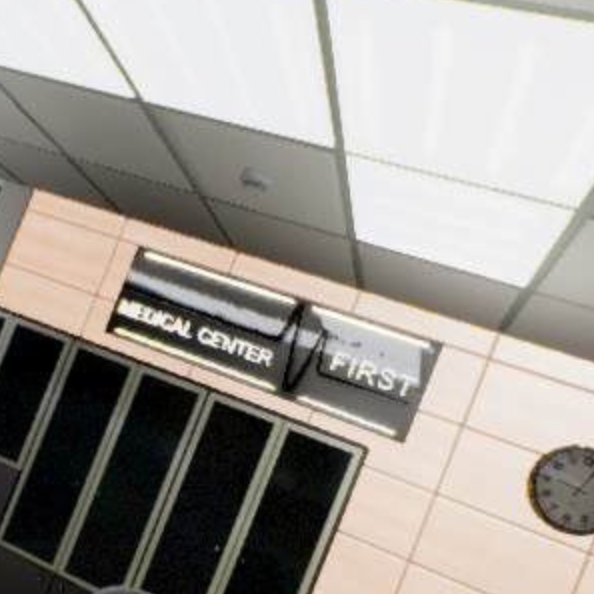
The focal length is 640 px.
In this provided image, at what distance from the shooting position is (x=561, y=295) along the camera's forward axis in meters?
3.61

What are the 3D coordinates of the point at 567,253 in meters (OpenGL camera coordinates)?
(1.18, 0.16, -3.14)

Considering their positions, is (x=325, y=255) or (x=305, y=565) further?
(x=325, y=255)

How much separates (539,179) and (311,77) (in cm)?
93

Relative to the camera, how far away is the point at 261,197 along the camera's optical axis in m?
3.82

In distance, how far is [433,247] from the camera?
3.62 meters

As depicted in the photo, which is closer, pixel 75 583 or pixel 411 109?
pixel 411 109

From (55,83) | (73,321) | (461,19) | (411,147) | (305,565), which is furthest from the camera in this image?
(73,321)

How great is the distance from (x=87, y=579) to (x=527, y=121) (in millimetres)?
3657

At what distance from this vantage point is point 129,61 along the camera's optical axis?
2891 millimetres

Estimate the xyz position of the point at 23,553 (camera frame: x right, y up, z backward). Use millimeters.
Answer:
(-1938, -1798, -4082)

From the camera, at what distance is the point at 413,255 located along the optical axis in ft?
12.6

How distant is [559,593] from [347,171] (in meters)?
3.04

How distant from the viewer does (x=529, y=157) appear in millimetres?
2542

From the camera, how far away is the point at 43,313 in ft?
17.1

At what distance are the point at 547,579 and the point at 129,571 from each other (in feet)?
9.04

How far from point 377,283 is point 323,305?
52 cm

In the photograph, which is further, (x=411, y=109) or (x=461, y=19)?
(x=411, y=109)

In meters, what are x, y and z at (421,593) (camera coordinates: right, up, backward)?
(0.84, -2.02, -4.20)

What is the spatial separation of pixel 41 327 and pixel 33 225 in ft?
4.19

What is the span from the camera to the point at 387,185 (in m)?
3.13

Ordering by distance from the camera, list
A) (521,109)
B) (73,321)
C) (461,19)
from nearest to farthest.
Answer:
(461,19) → (521,109) → (73,321)

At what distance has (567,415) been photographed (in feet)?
14.6
